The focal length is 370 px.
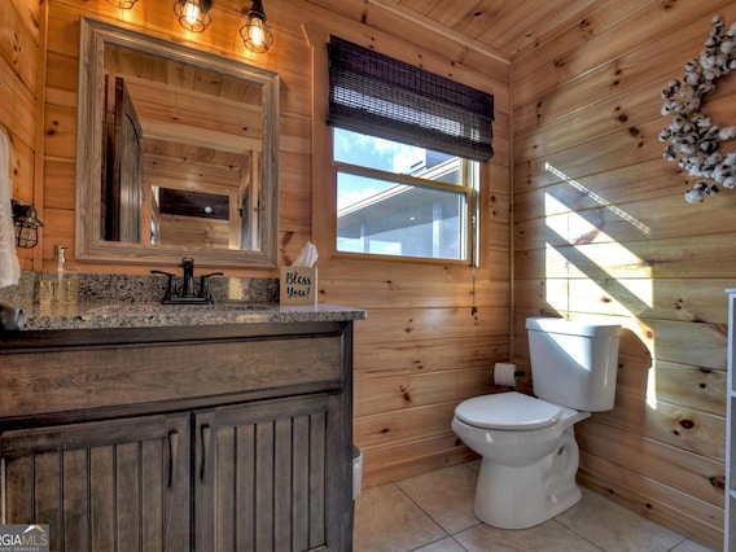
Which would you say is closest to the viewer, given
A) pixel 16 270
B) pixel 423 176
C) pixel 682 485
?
pixel 16 270

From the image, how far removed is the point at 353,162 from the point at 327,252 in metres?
0.48

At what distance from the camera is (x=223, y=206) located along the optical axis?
158cm

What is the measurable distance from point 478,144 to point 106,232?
1854 mm

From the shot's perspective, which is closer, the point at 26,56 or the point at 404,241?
the point at 26,56

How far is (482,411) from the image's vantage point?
1545mm

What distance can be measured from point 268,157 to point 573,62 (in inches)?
65.7

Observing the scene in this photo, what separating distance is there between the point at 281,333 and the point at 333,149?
1.04 metres

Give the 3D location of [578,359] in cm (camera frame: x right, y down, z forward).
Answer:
(94, 37, 160)

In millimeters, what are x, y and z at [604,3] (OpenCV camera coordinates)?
(1161, -1337, 1749)

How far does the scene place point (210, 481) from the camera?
3.32ft

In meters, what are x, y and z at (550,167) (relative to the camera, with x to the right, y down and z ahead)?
(1.03, -0.61, 2.02)

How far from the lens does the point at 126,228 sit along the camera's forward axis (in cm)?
143

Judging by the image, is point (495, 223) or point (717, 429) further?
point (495, 223)

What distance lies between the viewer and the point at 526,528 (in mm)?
1484

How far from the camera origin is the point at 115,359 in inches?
36.4

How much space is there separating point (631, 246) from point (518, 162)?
0.85 metres

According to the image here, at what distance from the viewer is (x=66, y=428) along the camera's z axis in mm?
889

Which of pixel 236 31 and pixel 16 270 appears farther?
pixel 236 31

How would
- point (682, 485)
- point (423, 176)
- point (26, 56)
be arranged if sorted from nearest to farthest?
point (26, 56)
point (682, 485)
point (423, 176)

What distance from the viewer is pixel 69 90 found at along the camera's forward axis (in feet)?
4.44

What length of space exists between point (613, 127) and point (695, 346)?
1049 millimetres

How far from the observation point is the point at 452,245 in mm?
2118
